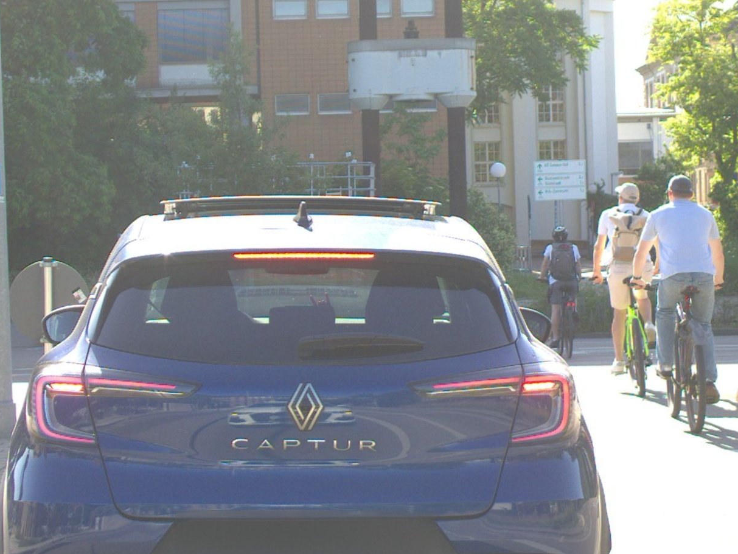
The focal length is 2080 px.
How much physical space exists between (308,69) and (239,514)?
74279mm

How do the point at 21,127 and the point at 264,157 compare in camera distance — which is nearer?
the point at 264,157

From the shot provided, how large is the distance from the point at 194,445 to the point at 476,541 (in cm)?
80

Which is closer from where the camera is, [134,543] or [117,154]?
[134,543]

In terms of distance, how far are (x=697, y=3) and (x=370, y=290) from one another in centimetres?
7437

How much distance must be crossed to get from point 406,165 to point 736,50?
57.0ft

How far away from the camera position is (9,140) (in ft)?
172

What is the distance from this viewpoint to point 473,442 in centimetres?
566

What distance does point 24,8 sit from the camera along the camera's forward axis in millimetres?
54246

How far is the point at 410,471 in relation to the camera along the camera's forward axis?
221 inches

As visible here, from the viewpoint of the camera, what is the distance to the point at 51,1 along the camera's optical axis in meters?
54.4

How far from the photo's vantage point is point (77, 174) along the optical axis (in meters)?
53.5

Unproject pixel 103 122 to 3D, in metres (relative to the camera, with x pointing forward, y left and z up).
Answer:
(63.16, 8.06, 4.66)

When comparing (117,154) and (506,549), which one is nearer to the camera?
(506,549)

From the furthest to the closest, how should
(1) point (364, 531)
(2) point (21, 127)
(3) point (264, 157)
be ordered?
(2) point (21, 127) > (3) point (264, 157) > (1) point (364, 531)

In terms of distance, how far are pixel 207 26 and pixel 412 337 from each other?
74.6 meters

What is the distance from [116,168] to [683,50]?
30.8 meters

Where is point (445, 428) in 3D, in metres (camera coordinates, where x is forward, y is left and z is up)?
(5.67, -0.21, -0.41)

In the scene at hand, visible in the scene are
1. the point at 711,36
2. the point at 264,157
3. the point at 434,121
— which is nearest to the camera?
the point at 264,157

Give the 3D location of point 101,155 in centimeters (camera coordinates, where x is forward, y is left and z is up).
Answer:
(5453, 698, 316)

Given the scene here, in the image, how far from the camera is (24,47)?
53295mm

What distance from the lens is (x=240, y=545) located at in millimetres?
5633

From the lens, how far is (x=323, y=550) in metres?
5.64
